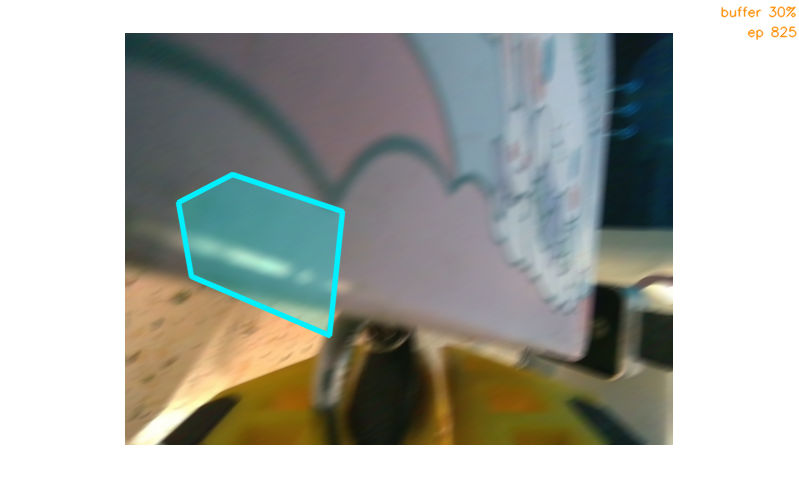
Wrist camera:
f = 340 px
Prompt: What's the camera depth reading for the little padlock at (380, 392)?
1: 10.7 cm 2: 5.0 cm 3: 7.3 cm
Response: 3: 7.3 cm

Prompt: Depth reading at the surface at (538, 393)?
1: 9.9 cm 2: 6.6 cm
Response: 2: 6.6 cm

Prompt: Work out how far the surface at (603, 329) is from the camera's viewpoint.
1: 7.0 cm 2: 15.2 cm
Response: 2: 15.2 cm

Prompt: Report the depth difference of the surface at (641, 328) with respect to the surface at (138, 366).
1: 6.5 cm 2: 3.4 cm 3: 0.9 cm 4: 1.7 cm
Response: 1: 6.5 cm

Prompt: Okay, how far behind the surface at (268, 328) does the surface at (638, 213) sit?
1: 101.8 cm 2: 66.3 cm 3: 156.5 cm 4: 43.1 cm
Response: 4: 43.1 cm

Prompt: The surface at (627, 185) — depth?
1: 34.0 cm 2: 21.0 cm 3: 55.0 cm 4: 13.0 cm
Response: 3: 55.0 cm

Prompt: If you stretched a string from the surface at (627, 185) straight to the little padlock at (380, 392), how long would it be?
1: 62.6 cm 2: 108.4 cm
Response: 1: 62.6 cm

